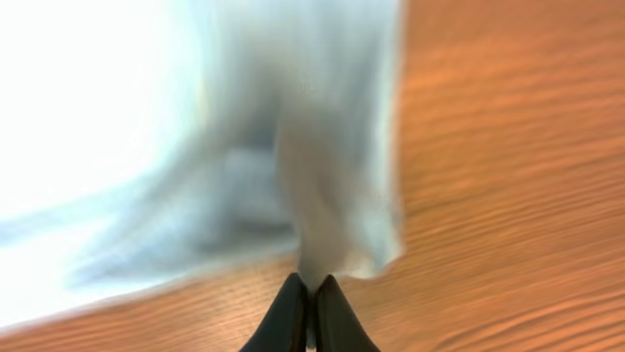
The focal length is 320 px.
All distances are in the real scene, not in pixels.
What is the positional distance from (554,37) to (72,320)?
311mm

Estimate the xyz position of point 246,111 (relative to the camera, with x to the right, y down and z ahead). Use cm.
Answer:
(-3.3, -3.3, 16.5)

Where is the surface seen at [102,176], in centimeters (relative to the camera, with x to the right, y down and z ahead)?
(-10.7, 0.1, 16.2)

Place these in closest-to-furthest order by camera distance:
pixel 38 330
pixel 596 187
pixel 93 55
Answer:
1. pixel 93 55
2. pixel 38 330
3. pixel 596 187

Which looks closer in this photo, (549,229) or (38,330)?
(38,330)

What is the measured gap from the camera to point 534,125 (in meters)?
0.187

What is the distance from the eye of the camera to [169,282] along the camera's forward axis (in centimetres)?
17.6

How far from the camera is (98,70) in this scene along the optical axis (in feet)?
0.499

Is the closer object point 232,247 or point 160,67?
point 160,67

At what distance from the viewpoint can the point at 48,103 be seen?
0.497 ft

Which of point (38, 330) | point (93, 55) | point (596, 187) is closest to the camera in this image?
point (93, 55)

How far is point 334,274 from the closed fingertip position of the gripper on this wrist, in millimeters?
99

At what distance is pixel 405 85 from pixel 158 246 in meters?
0.160

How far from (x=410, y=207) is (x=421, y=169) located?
0.077 ft

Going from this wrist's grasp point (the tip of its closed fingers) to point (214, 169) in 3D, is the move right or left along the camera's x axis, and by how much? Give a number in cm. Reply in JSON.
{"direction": "left", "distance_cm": 5.1}

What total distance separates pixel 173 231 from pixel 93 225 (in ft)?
0.134

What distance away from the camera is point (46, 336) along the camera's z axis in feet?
0.568

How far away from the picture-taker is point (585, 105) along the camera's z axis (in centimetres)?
18.8

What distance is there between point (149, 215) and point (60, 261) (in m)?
0.053

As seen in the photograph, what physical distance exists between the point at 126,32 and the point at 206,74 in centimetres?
4.0

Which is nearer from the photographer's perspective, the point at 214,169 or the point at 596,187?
the point at 214,169

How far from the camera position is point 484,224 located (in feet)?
0.644

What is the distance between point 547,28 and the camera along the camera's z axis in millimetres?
175

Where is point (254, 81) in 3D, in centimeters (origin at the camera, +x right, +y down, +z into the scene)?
(-2.8, -4.8, 16.3)

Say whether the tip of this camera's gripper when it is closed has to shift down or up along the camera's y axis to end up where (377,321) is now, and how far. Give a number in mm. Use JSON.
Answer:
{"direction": "down", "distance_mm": 58}

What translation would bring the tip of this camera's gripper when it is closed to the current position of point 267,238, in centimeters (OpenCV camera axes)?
(-2.4, 0.1, 8.4)

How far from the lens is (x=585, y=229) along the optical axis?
0.681 ft
